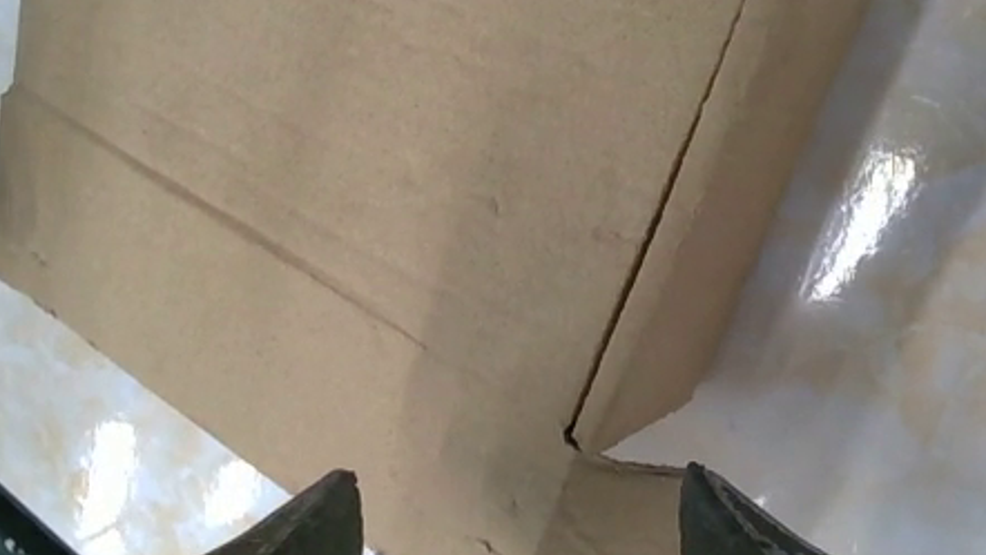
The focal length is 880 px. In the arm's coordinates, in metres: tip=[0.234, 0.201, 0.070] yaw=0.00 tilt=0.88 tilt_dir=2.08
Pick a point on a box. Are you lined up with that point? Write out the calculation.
Box: pixel (402, 128)
Where the gripper would land, going straight down: (542, 478)
Error right in the image ≈ -0.028 m
Error up in the image ≈ 0.062 m
Image right, in the arm's axes = (cos(yaw), sin(yaw)) = (cos(0.00), sin(0.00)) = (1.000, 0.000)
Image up, in the arm's axes = (-sin(yaw), cos(yaw)) = (0.000, 1.000)
Move = error right · image right + error up · image up = -0.028 · (1.000, 0.000) + 0.062 · (0.000, 1.000) = (-0.028, 0.062) m
New position = tip + move = (0.234, 0.201) + (-0.028, 0.062) = (0.206, 0.263) m
Length of the move = √((-0.028)² + 0.062²) = 0.068 m
Lined up (within 0.02 m)? 0.068 ≥ 0.02, so no
